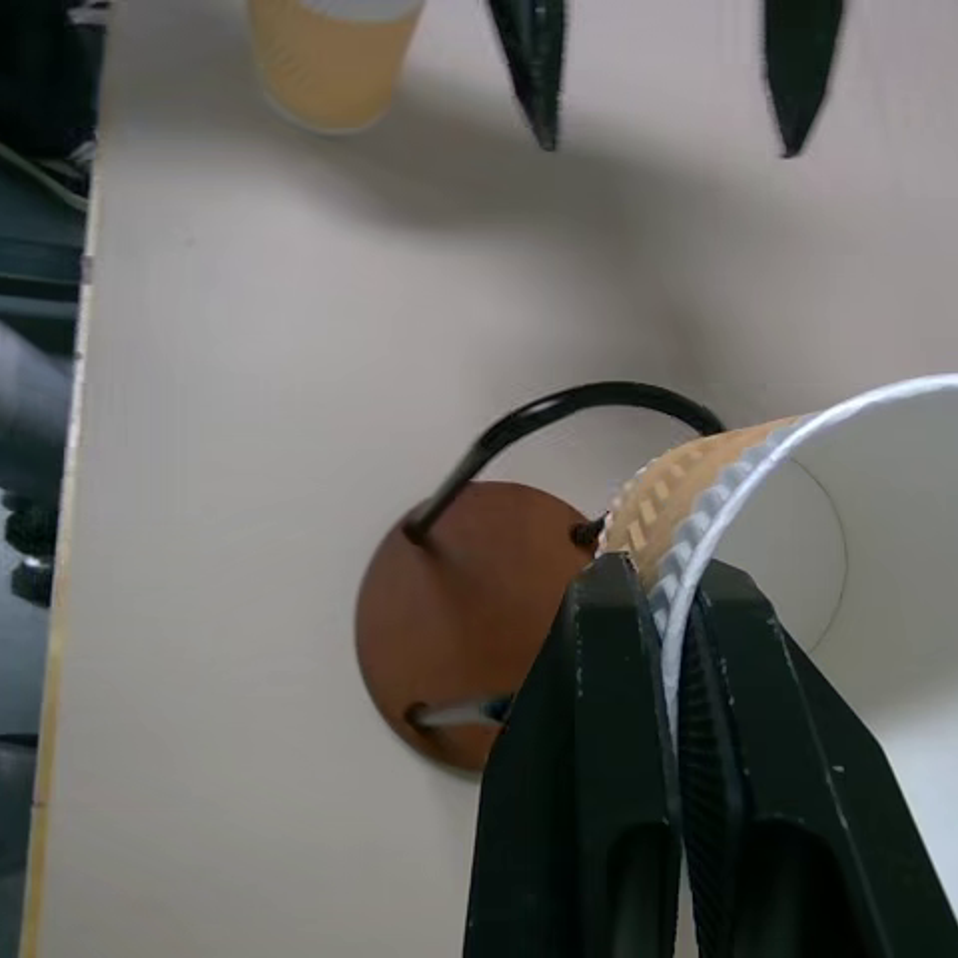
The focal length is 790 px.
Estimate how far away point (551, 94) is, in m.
0.179
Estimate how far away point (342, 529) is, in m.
0.282
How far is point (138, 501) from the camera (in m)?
0.265
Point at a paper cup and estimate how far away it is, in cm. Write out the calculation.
Pixel: (328, 54)
Edge pixels: (258, 66), (400, 66)
Span in the image = 400 - 258 = 142 px
Real span ≈ 5.5 cm
Distance from the camera = focal length · real span / span in the image = 790 · 5.5 / 142 = 30.6 cm
